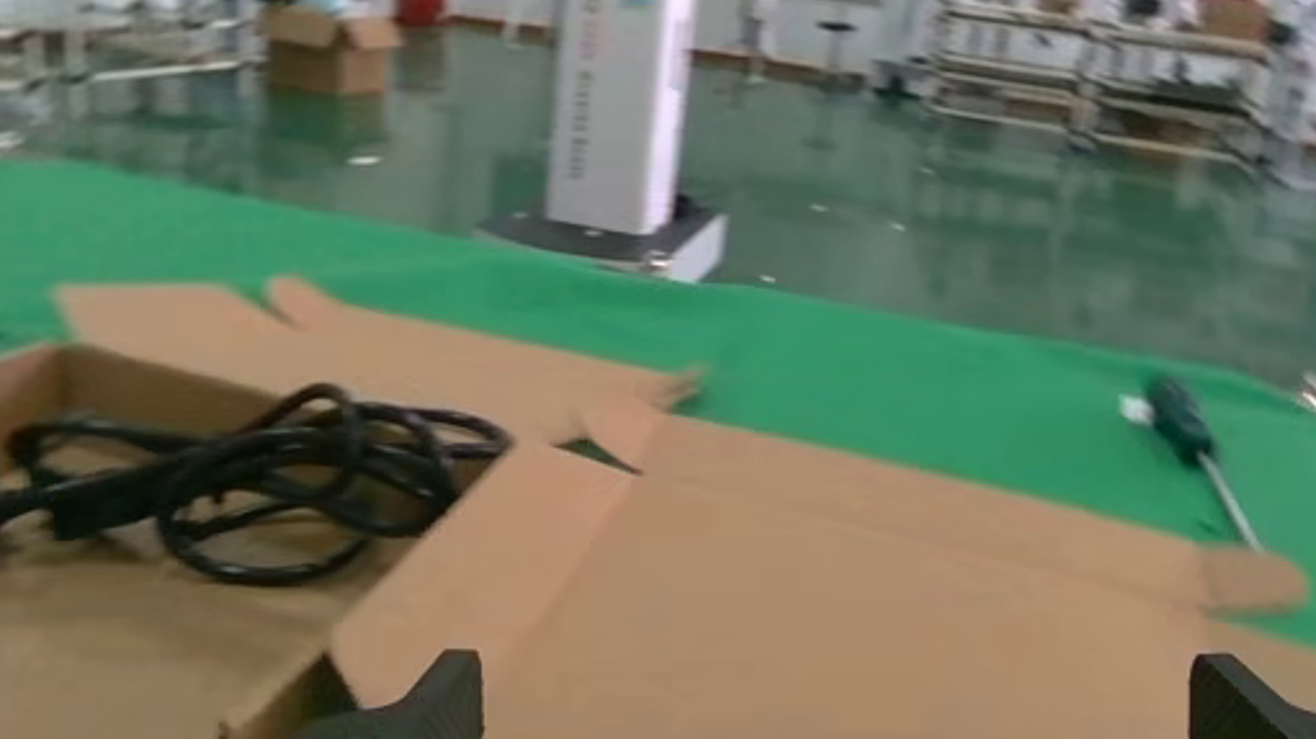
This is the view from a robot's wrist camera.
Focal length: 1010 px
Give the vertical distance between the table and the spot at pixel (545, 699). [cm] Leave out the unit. 4.4
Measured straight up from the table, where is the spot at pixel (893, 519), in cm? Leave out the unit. 5.1
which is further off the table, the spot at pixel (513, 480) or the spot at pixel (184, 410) spot at pixel (513, 480)
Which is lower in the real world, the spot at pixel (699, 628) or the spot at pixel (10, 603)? spot at pixel (10, 603)
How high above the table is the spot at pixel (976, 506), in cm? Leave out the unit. 5.2
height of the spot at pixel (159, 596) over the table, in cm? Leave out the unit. 0.0
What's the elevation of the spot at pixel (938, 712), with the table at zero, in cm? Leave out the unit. 4.4
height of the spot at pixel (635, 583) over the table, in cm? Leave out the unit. 4.7
